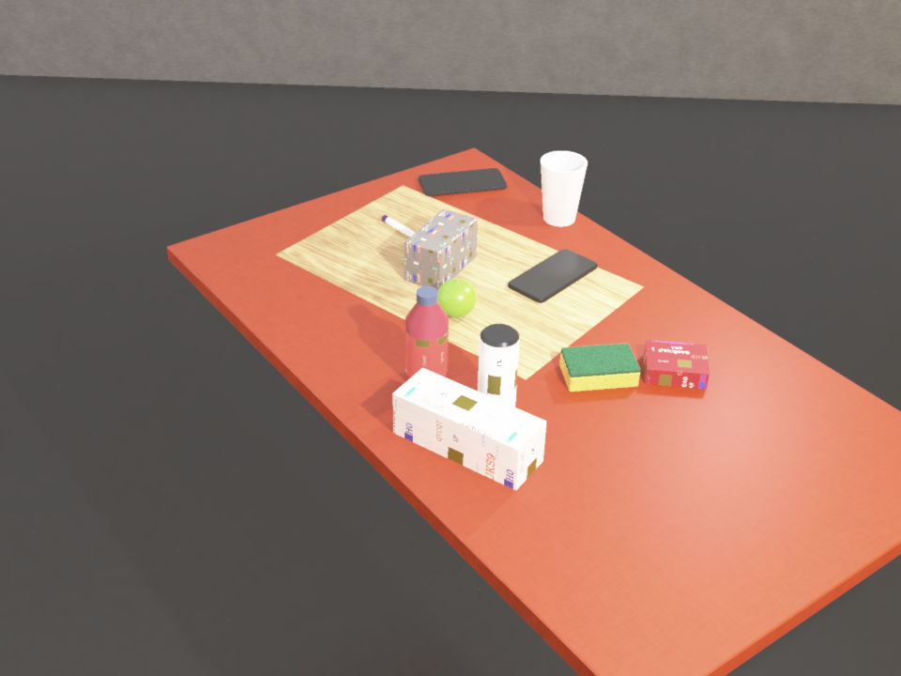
As the crow flies, the box at <440, 249> to the bottle at <426, 335> is 27 centimetres.
The depth at the box at <440, 249> is 182 centimetres.
Measured from the camera, the phone at <462, 182> is 214 centimetres away.
The surface at <749, 123> sits 449 centimetres from the camera.
Comparing the bottle at <426, 335> and the surface at <110, 183>, the more distant object is the surface at <110, 183>.
Relative to the camera, the surface at <419, 253> sits at a depth of 183 centimetres.
From the lens, the surface at <864, 173> is about 417 centimetres away.
Looking through the camera, the surface at <685, 362> is about 166 centimetres away.
